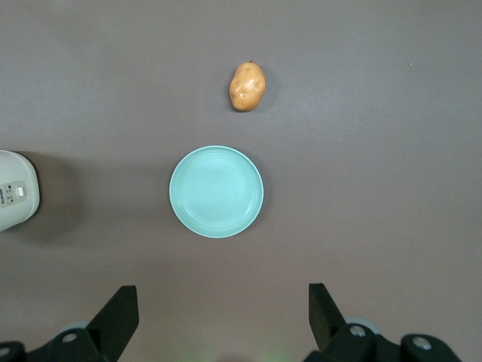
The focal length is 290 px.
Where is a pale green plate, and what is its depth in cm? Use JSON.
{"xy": [216, 192], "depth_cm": 62.2}
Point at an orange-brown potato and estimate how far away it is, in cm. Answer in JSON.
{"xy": [248, 86], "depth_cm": 54.2}
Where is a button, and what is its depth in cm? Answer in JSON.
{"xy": [20, 193], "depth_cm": 57.0}
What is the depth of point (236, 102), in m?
0.555
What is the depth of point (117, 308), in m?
0.116
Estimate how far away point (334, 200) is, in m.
0.633
